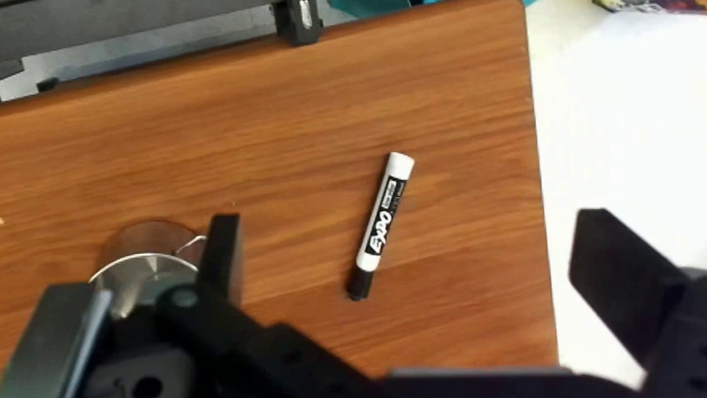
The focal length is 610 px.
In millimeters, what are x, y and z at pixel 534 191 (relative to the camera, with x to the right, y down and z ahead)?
(145, -7, 510)

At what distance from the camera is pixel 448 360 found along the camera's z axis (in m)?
0.547

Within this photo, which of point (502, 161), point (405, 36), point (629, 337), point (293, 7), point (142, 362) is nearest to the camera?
point (142, 362)

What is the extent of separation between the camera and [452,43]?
1.490ft

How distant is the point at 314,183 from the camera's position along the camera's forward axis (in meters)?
0.470

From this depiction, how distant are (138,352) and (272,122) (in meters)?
0.354

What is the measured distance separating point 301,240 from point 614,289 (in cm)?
34.7

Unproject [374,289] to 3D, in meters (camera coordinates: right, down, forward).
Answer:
(0.017, 0.074, 0.511)

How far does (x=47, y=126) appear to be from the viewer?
41.4 cm

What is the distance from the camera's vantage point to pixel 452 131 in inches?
18.85

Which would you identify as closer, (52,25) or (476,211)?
(52,25)

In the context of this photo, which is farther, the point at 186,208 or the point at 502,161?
the point at 502,161

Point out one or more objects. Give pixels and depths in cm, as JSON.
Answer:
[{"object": "marker", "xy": [382, 225], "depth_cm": 48.0}, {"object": "bench", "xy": [304, 103], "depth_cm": 44.8}]

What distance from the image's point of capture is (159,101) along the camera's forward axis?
425 mm

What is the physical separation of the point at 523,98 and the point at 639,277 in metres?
0.356

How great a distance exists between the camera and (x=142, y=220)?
0.451 metres

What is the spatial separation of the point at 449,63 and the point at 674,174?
112.3cm

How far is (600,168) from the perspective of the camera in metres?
1.356
